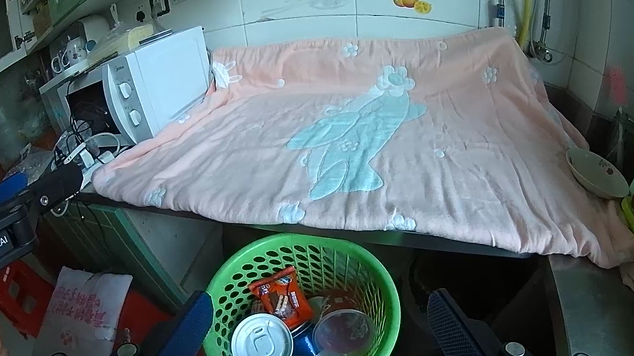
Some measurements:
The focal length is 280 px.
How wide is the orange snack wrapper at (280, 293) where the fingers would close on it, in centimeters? 6.8
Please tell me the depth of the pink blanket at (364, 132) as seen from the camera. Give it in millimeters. 544
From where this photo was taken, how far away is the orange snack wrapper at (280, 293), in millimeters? 427
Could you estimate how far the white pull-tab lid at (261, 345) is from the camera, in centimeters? 37.7
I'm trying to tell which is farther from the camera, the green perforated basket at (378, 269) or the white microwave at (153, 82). white microwave
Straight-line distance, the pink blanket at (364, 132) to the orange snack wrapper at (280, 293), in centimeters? 34.6
